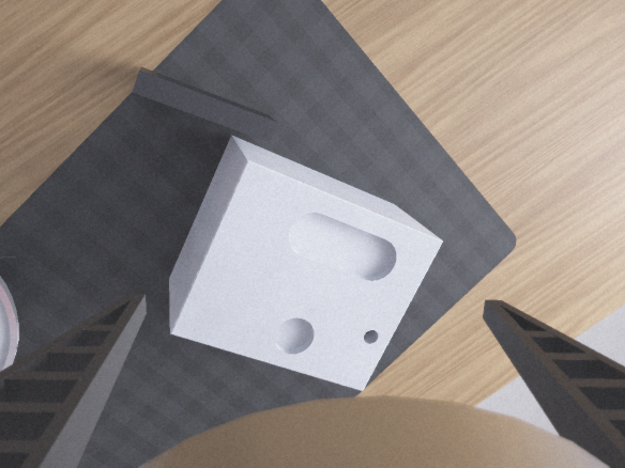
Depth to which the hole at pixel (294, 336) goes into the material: 0.4 cm
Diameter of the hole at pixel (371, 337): 0.7 cm
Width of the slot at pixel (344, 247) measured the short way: 2.0 cm
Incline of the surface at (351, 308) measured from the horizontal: 0 deg
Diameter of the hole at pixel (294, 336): 1.8 cm
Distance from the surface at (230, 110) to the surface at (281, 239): 6.0 cm
